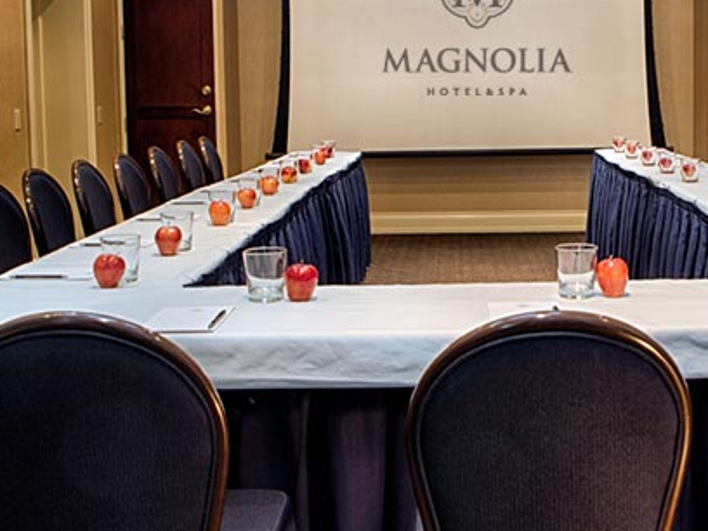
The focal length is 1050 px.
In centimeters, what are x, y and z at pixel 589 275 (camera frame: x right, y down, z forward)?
(55, 2, 242)

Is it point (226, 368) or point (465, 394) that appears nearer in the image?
point (465, 394)

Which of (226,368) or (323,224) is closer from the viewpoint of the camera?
(226,368)

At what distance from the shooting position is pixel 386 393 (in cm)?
230

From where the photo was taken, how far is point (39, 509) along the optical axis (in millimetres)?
1623

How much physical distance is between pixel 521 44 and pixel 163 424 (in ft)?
24.8

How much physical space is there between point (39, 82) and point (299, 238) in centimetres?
384

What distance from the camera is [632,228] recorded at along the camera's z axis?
5919mm

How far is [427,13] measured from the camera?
28.5 ft

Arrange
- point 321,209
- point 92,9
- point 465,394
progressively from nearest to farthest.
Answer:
point 465,394
point 321,209
point 92,9

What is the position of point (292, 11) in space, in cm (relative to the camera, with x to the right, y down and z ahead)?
(-50, -210, 873)

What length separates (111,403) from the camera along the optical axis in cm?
156

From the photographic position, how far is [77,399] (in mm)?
1557

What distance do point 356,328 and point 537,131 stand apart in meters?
6.87

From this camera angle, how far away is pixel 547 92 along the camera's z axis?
869 cm

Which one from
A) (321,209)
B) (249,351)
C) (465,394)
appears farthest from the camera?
(321,209)

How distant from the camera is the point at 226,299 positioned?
2.57 meters

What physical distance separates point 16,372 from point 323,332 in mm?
741

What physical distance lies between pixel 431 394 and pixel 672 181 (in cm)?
416

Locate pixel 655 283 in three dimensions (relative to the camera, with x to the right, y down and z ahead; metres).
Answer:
(0.75, 0.05, 2.58)

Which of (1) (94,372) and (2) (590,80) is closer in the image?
(1) (94,372)

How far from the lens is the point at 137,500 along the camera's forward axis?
1609 mm

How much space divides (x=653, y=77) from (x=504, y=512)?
24.8 feet
